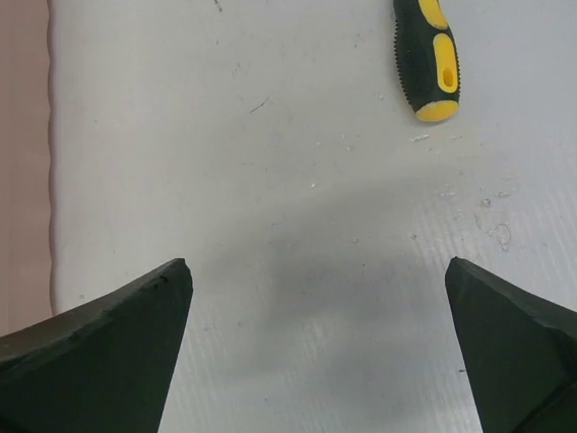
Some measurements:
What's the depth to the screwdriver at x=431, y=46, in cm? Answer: 20.2 centimeters
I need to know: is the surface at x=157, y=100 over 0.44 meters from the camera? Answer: No
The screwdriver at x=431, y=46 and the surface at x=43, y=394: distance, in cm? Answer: 19.9 centimeters
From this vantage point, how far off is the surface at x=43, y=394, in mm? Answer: 76 millimeters
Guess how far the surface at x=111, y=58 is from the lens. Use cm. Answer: 27.3 centimeters
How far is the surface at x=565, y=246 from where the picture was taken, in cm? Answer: 20.7 centimeters
